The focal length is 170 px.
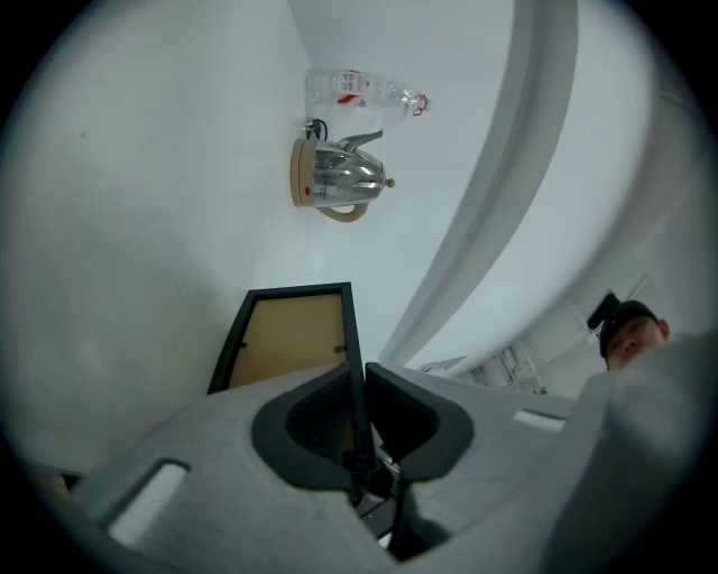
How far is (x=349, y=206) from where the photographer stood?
48.5 cm

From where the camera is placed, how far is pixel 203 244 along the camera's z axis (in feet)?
0.30

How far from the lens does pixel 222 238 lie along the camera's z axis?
0.12m

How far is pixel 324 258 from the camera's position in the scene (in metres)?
0.67

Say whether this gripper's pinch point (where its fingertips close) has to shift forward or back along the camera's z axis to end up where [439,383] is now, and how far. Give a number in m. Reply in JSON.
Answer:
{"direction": "back", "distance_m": 0.037}

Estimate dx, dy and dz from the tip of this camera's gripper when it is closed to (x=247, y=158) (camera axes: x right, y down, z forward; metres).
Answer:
(-0.120, -0.179, 0.017)

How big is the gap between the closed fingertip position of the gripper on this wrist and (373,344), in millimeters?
1275

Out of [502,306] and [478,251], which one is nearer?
[478,251]

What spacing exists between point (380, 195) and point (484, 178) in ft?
1.33

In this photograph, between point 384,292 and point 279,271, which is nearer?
point 279,271

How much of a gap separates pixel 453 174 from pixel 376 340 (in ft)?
3.73

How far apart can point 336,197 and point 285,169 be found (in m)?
0.13

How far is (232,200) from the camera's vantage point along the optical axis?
0.395ft

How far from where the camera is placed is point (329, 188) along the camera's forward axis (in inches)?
12.84

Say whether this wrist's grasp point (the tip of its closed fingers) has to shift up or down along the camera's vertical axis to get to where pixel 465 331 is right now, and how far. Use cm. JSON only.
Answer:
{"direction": "down", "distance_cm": 25.8}

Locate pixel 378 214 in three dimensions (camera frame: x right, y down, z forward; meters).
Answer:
(0.065, -0.246, 0.566)

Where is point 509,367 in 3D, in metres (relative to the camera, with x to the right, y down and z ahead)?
(2.031, 1.121, 1.714)

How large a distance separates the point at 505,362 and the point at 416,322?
1940 millimetres

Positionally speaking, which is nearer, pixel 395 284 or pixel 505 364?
pixel 395 284

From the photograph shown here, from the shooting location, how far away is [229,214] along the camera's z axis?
0.392 feet

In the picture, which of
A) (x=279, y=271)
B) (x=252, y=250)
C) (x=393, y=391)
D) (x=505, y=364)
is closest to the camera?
(x=393, y=391)

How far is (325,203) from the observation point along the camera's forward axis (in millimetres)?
360

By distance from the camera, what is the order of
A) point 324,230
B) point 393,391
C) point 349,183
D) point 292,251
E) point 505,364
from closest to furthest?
point 393,391 < point 349,183 < point 292,251 < point 324,230 < point 505,364

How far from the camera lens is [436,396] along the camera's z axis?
0.06 m

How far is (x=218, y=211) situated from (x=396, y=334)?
1.27 meters

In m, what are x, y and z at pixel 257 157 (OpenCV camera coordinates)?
(-0.115, -0.143, 0.146)

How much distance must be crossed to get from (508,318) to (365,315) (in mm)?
1106
